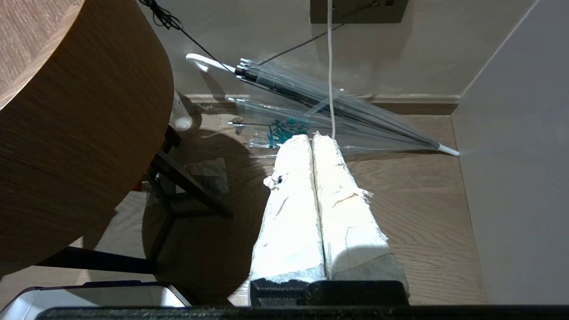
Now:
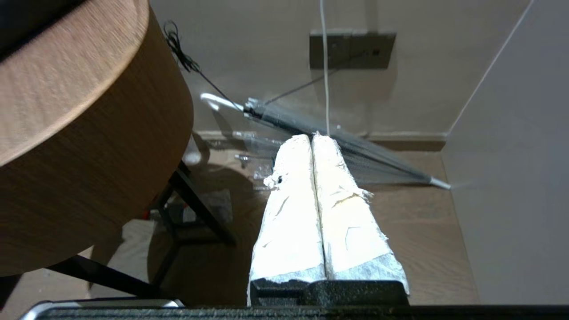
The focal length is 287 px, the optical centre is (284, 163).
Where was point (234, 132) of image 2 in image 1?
[226, 96]
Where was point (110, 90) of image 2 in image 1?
[46, 72]
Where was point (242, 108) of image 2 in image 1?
[233, 70]
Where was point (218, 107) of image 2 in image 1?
[206, 68]
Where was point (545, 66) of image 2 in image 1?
out of view
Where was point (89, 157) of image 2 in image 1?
[34, 160]
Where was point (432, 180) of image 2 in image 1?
[440, 147]
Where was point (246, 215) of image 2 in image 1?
[242, 185]
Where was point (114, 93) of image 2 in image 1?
[55, 75]
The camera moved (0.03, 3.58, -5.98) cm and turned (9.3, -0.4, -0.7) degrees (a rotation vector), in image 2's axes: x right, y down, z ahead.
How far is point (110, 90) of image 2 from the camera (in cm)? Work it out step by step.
Same point in image 1: (46, 72)
Lens distortion: small
Without the rotation = (46, 72) rotated by (-9.3, 0.4, 0.7) degrees = (59, 119)
Shift in x = 59 − 110 = -51 px
Pixels from centre = 59 − 284 = -225 px
Depth = (focal length × move right − pixels from centre × move ahead) / shift = (287 × 0.03 − (-225) × (-5.98)) / (-51) = (8.61 − 1345.5) / (-51) = -1336.89 / (-51) = 26.2 cm
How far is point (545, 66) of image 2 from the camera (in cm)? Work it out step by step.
Same point in image 1: out of view, so can't triangulate
Depth ≈ 47.4 cm
